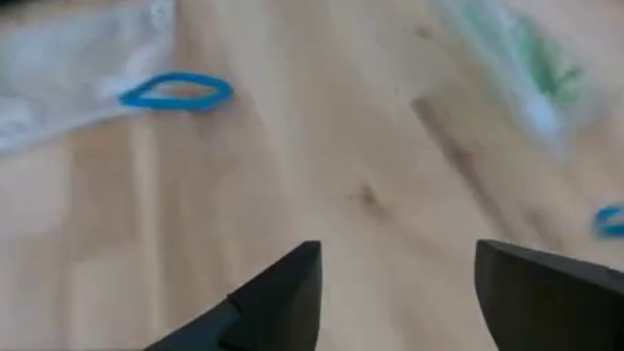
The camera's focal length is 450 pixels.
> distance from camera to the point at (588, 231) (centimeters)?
20.8 cm
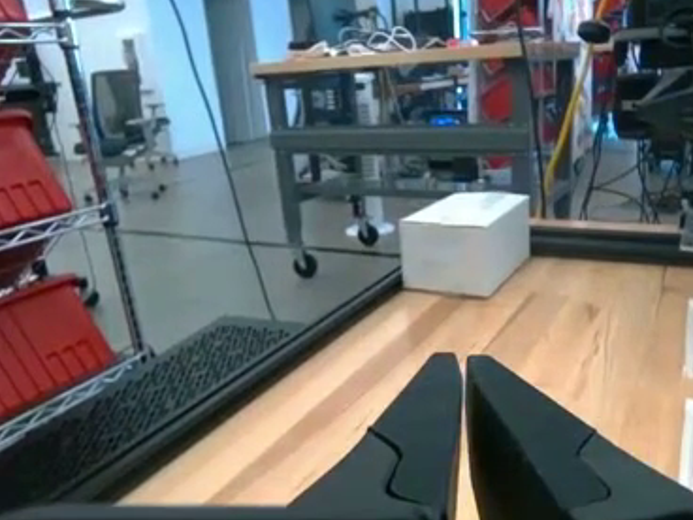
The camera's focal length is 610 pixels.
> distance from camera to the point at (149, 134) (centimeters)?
535.5 cm
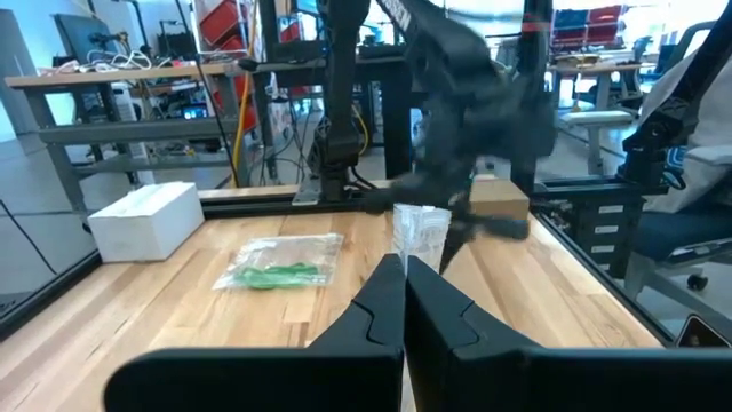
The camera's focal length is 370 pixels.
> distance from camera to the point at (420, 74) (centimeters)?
39.7 cm
